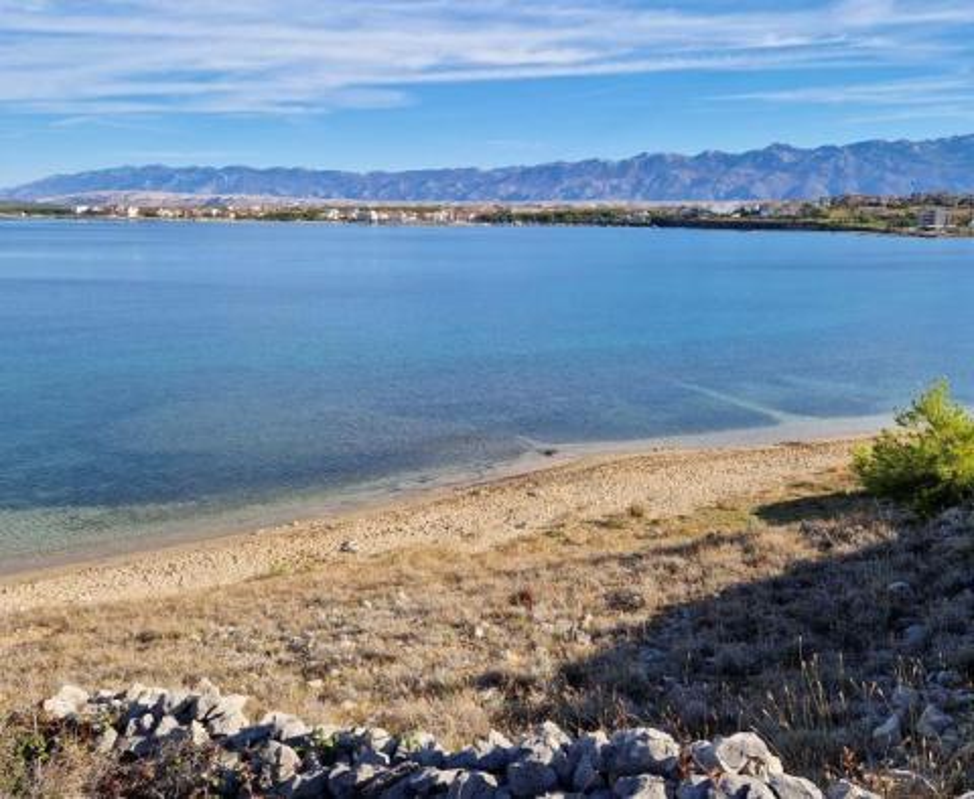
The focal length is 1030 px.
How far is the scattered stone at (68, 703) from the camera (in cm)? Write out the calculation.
Opposite edges: (43, 702), (88, 702)
Real size ≈ 40.4 cm
Size in the image = 88 - 43 = 45 px
Depth = focal length × real size / size in the image = 1030 × 40.4 / 45 = 924.7 cm
